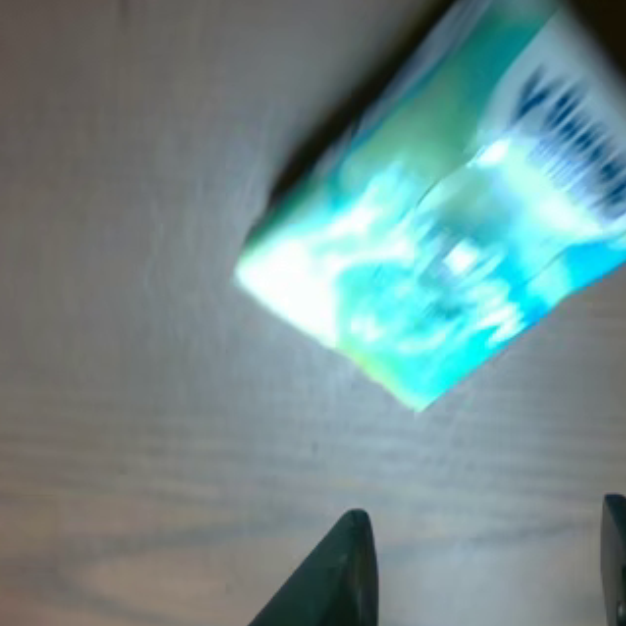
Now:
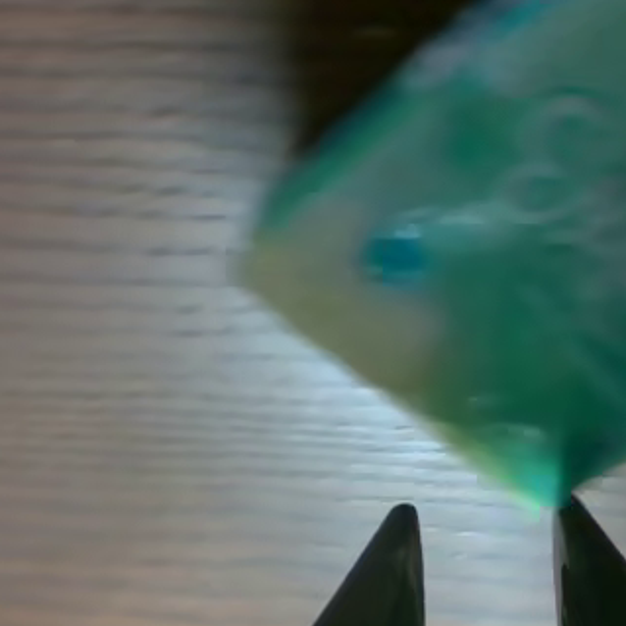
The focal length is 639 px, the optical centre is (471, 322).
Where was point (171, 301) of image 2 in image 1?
[176, 262]
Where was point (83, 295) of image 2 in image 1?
[119, 255]
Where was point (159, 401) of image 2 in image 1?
[164, 330]
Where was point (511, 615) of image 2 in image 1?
[408, 504]
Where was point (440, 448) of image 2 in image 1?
[354, 371]
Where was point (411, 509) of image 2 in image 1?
on the gripper
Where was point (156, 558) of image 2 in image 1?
[152, 448]
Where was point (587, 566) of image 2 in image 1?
on the gripper
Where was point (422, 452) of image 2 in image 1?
[342, 374]
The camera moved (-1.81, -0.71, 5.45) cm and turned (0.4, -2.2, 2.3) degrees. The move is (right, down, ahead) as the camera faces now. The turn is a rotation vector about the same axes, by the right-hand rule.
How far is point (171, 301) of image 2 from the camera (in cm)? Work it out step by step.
Match in image 1: (176, 262)
Lens distortion: small
Without the rotation = (176, 262) rotated by (-0.4, 2.2, -2.3) degrees = (203, 279)
Parallax in x = 203 − 171 = 32 px
Pixels from centre = 203 − 471 = -268 px
Depth = (focal length × move right − pixels from centre × move ahead) ÷ parallax = (639 × (-1.81) − (-268) × 5.45) ÷ 32 = (-1156.59 − (-1460.6)) ÷ 32 = 304.01 ÷ 32 = 9.5 cm
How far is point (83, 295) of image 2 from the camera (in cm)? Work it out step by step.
Match in image 1: (119, 255)
Lens distortion: small
Without the rotation = (119, 255) rotated by (-0.4, 2.2, -2.3) degrees = (148, 274)
Parallax in x = 148 − 83 = 65 px
Pixels from centre = 148 − 471 = -323 px
Depth = (focal length × move right − pixels from centre × move ahead) ÷ parallax = (639 × (-1.81) − (-323) × 5.45) ÷ 65 = (-1156.59 − (-1760.35)) ÷ 65 = 603.76 ÷ 65 = 9.3 cm
